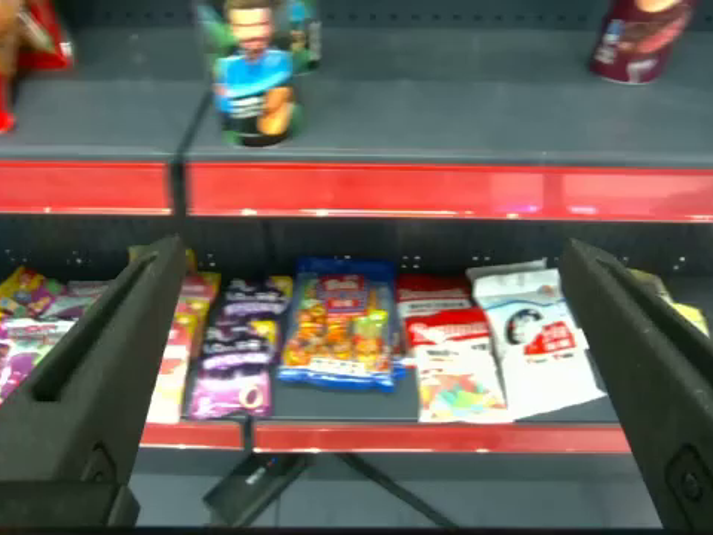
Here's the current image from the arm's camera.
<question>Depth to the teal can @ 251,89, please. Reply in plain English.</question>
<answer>From where the picture was taken, the teal can @ 251,89 is about 33.2 centimeters away.</answer>
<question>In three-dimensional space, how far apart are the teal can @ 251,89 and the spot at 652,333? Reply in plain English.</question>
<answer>The distance from the teal can @ 251,89 to the spot at 652,333 is 30.0 centimeters.</answer>
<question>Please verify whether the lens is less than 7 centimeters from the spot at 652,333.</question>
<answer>No.</answer>
